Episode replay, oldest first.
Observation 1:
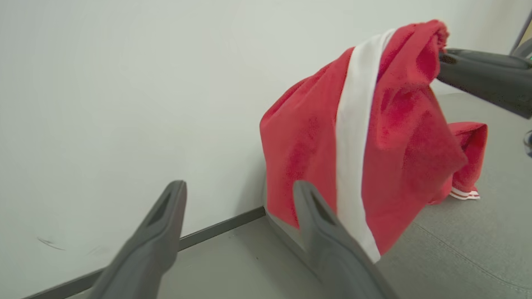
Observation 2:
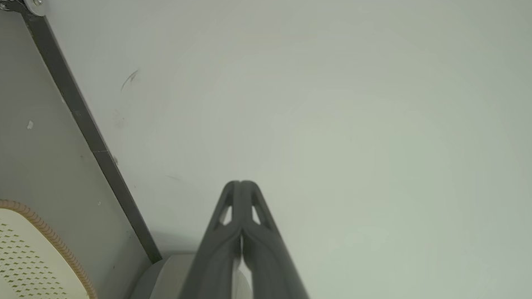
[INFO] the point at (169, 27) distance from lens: 19.6 inches
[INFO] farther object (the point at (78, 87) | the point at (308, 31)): the point at (78, 87)
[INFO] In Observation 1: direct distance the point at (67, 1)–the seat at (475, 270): 27.5 inches
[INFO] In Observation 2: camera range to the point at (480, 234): 28.1 inches
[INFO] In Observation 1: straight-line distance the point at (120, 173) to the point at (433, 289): 23.2 inches
